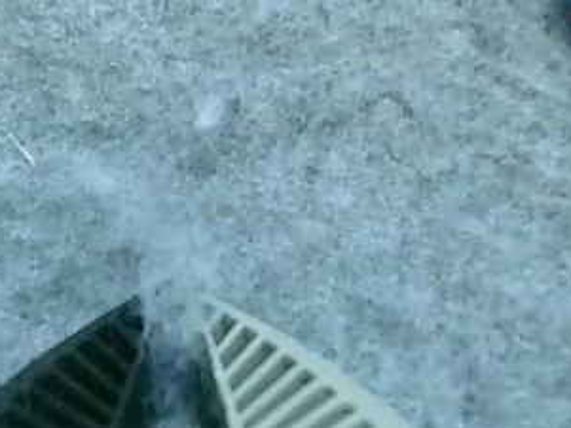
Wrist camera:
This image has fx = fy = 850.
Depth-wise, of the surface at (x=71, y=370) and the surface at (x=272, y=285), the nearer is the surface at (x=71, y=370).
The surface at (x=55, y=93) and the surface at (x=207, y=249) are 3.4 centimetres apart.
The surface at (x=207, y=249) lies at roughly 13.0 centimetres from the camera.
